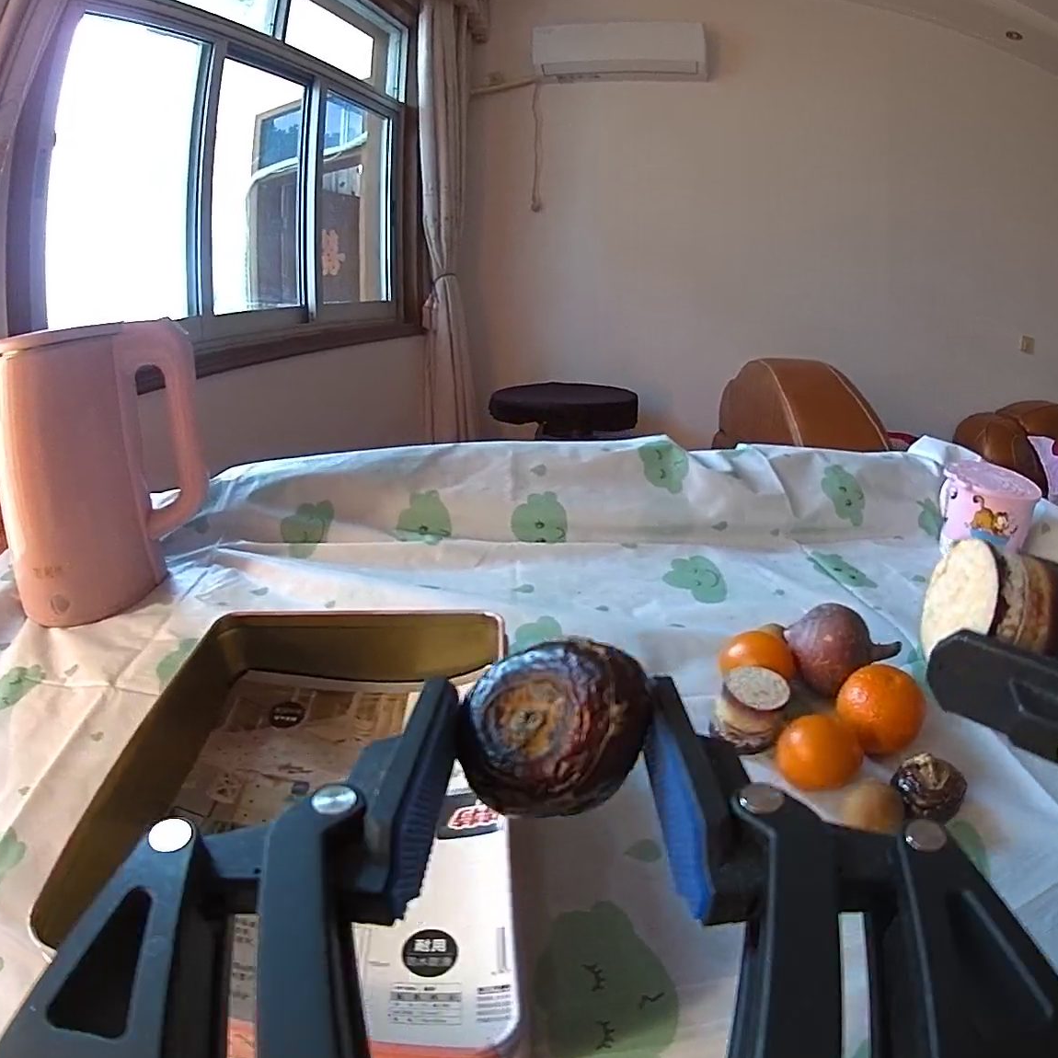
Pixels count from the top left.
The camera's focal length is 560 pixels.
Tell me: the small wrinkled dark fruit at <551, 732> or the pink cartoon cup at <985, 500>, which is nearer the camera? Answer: The small wrinkled dark fruit.
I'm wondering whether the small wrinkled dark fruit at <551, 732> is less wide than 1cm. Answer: No.
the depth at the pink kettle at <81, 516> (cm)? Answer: 30.0cm.
